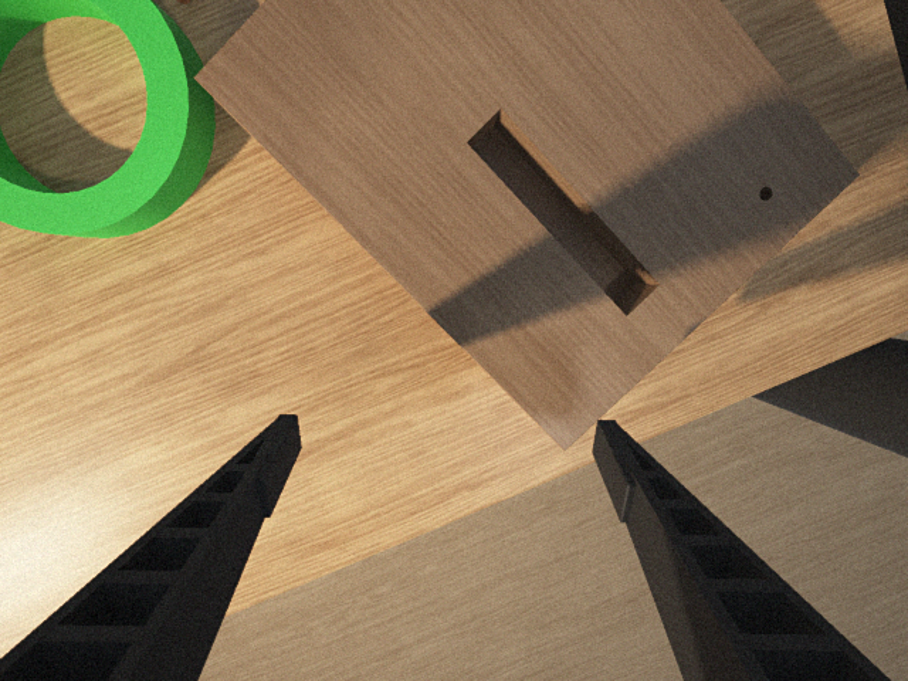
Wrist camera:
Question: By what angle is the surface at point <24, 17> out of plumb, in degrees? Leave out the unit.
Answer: 0

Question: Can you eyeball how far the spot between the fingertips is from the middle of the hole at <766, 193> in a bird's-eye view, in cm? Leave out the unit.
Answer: 16

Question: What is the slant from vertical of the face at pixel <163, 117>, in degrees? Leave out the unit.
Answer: 90

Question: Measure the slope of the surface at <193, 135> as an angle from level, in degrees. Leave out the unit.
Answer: 90

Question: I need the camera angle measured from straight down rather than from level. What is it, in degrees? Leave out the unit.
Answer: 8

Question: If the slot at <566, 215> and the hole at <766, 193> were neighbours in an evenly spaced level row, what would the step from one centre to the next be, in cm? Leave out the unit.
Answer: 8

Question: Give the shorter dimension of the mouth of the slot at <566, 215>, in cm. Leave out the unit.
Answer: 2

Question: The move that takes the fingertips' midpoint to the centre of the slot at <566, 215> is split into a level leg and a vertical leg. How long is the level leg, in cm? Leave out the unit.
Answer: 9

